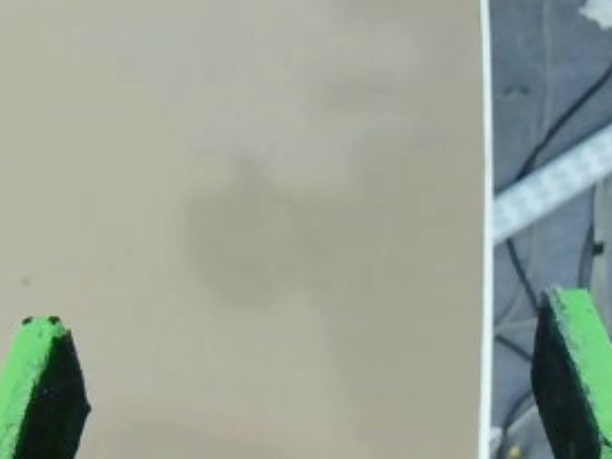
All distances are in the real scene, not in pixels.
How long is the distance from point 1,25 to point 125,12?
5.2 centimetres

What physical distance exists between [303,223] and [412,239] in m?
0.043

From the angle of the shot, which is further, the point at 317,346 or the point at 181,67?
the point at 317,346

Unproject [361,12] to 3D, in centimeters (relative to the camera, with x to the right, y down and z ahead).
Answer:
(2.1, -8.1, 29.5)

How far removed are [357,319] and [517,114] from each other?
905 millimetres

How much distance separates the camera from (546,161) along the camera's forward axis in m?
1.165

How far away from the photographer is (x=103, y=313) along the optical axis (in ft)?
1.056

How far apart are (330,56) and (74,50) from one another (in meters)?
0.099

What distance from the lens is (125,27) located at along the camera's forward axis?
0.973ft

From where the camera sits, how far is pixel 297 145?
0.306 m

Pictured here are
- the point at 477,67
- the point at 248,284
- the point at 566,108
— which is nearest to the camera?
the point at 477,67

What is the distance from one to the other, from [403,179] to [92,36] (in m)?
0.132

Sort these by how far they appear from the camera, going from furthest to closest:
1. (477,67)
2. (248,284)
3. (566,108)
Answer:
(566,108) → (248,284) → (477,67)

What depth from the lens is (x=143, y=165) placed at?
1.011 ft

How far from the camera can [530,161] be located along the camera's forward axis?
1.167m

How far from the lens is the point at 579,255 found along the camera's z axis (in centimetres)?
119.3

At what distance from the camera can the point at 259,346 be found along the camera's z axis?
0.324 m

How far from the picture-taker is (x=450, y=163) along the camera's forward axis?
307mm

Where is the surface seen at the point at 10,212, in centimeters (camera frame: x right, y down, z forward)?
(-12.0, -0.5, 31.3)

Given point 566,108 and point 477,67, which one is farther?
point 566,108

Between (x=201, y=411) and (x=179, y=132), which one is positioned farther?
(x=201, y=411)

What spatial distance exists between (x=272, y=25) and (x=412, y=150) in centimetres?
7.1

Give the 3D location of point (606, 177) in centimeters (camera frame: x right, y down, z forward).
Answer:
(45.6, -7.2, 116.6)
